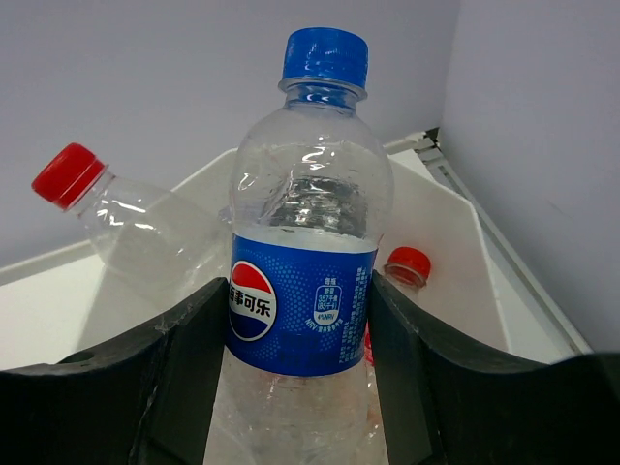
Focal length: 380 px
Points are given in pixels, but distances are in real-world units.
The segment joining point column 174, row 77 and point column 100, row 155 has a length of 15.1 cm.
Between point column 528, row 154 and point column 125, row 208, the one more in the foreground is point column 125, row 208.
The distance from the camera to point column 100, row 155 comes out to 50.4 cm.
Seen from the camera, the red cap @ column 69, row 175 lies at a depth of 17.3 cm.
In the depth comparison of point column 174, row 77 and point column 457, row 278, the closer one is point column 457, row 278.
